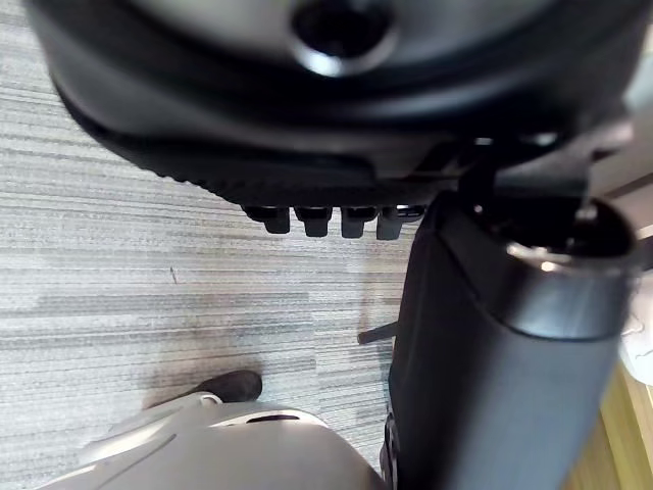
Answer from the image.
Depth estimate for the spot at pixel [394, 256], please.
0.691 m
How far does the camera sit from the spot at pixel [48, 157]?
0.496 m
Tell me how far into the scene the spot at pixel [213, 351] sits, measured from the camera.
0.516 m
